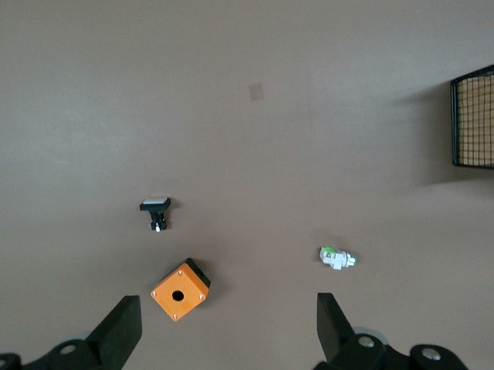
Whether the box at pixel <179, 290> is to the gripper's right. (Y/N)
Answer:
N
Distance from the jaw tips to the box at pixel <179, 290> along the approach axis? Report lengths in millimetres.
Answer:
about 353 millimetres
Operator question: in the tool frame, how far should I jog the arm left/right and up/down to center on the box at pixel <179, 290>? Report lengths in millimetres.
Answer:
left 115 millimetres and down 150 millimetres
